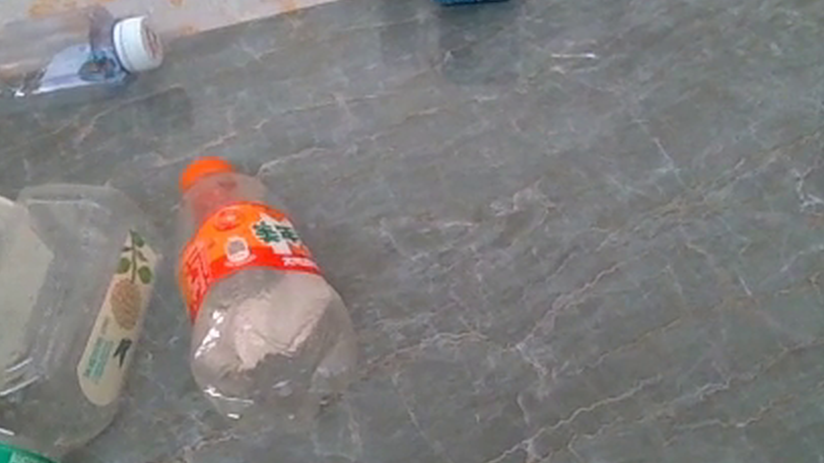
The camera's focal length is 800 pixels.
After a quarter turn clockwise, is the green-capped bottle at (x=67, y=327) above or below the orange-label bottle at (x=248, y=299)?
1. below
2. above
2.
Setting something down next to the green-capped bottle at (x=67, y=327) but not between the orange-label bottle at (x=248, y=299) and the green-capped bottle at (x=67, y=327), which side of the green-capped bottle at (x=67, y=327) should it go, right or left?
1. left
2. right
1.
